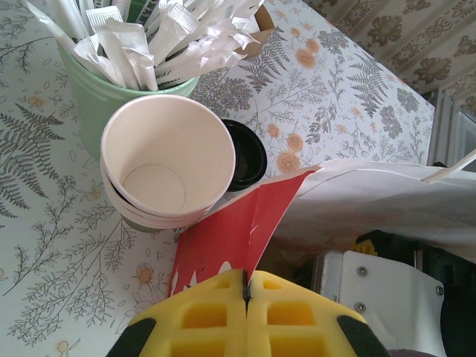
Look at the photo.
Going from the bottom of the image toward the top, which do you get to later: the takeout coffee cup at [167, 152] or the green cup at [97, 98]?
The green cup
After mirroring the image left-to-right, is the green cup at [97, 98] on the right or left side?
Right
After a pan to centre the green cup at [97, 98] that goes twice as far as needed, on which side of centre does the green cup at [97, 98] end up, left or right?
Right
